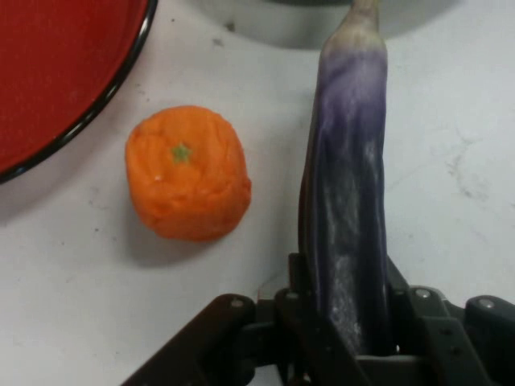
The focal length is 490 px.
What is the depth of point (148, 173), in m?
0.205
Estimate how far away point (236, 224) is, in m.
0.242
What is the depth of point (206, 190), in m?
0.204
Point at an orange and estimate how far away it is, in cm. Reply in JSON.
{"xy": [186, 172], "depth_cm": 20.4}
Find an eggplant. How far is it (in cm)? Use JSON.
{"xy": [348, 209], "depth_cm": 16.4}
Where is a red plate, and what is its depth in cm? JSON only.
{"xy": [56, 73], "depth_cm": 28.1}
